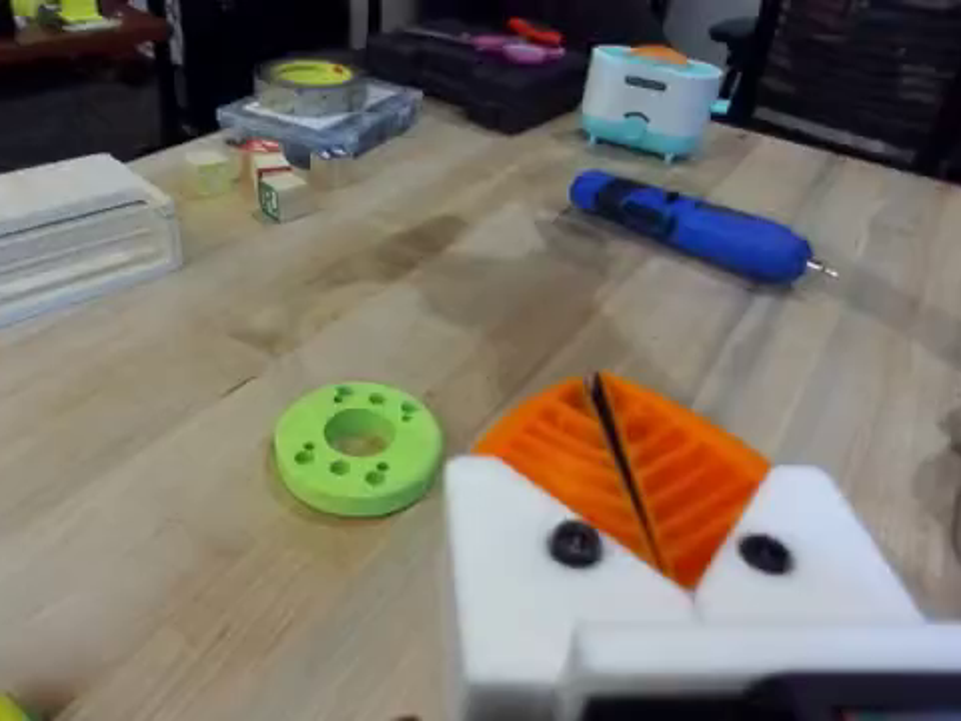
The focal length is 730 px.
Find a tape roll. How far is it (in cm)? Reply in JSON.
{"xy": [305, 87], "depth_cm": 69.8}
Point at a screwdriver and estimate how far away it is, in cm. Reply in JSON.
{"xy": [739, 241], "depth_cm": 57.5}
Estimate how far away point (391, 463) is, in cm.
37.2
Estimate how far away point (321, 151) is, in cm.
65.6
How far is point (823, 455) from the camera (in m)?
0.430
